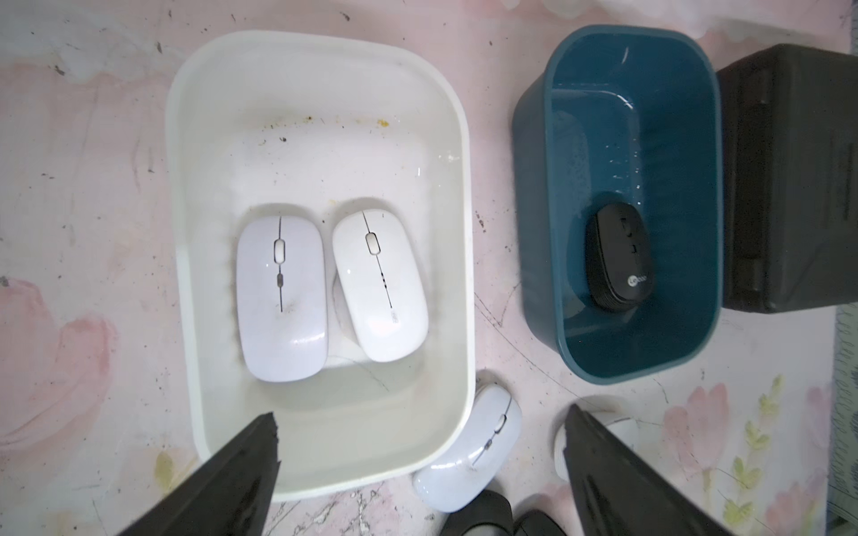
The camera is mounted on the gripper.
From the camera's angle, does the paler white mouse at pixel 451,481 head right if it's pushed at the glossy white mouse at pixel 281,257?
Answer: no
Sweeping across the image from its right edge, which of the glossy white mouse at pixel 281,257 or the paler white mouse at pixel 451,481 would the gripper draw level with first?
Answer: the paler white mouse
